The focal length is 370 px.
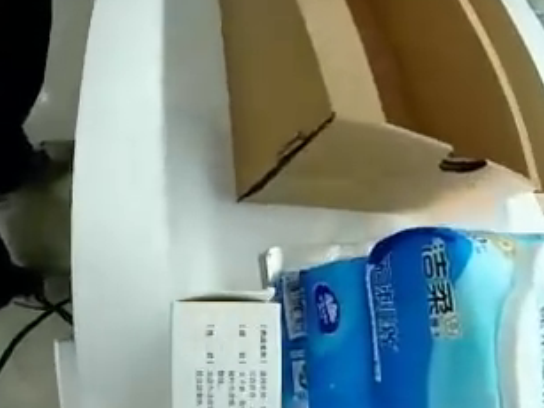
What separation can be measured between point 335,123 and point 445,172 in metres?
0.08

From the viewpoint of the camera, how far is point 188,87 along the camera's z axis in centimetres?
21.1

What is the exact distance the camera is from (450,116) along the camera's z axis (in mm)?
242

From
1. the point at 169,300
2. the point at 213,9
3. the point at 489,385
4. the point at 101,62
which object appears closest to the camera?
the point at 489,385

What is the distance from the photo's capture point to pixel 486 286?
0.328 feet

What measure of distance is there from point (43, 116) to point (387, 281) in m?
1.01

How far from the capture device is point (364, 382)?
0.14 m

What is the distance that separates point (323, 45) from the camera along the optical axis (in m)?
0.27

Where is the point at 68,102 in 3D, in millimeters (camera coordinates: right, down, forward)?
(-538, -311, 901)

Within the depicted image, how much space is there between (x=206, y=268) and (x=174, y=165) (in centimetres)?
5.6

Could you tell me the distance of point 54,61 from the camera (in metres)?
0.93

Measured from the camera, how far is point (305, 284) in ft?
0.58

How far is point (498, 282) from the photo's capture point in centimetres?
10.3

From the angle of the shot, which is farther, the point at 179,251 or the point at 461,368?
the point at 179,251

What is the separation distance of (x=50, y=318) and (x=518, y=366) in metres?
0.89

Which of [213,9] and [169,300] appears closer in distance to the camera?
[169,300]

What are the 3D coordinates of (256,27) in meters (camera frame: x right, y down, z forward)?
(-0.005, -0.094, 0.182)
